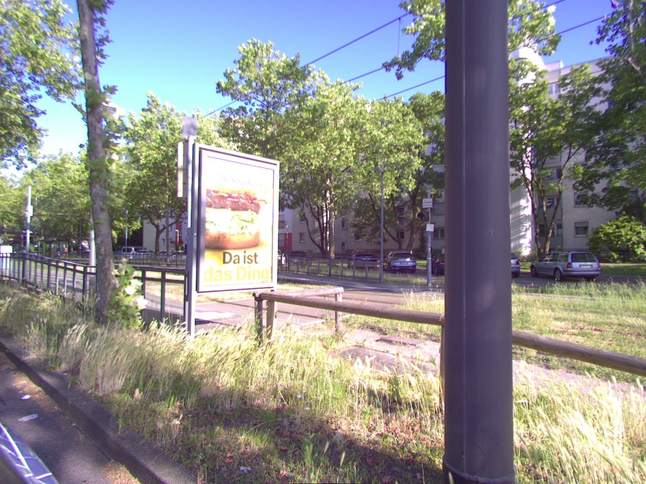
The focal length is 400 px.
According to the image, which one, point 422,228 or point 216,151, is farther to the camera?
point 422,228

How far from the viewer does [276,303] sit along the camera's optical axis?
34.0ft

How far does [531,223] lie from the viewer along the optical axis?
37067 millimetres

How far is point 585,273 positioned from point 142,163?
91.7 feet

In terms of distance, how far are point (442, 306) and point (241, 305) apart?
15.9 feet

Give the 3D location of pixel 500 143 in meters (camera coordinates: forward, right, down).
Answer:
(1.93, 0.86, -0.46)

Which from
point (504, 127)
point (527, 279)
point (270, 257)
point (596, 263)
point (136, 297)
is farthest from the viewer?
point (527, 279)

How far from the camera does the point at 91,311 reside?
7.40 metres

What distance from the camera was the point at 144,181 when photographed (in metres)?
32.1

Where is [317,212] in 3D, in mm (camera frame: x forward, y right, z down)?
(44840, -591, -3181)

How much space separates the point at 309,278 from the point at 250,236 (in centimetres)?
1239

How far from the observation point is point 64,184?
46.2 metres

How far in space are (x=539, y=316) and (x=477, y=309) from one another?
1.17 metres

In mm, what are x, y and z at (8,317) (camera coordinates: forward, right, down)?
(7259, -5583, 1299)

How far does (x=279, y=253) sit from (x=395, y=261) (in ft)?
66.1

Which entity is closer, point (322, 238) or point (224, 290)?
point (224, 290)

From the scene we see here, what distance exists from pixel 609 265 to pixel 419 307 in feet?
86.0

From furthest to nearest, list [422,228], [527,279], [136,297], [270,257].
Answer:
[422,228] > [527,279] > [270,257] > [136,297]

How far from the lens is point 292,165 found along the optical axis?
3038 cm

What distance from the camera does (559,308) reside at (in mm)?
9288

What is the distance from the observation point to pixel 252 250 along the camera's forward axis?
5.97 m

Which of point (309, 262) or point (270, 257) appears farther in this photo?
point (309, 262)

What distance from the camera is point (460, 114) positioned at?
1.99 metres
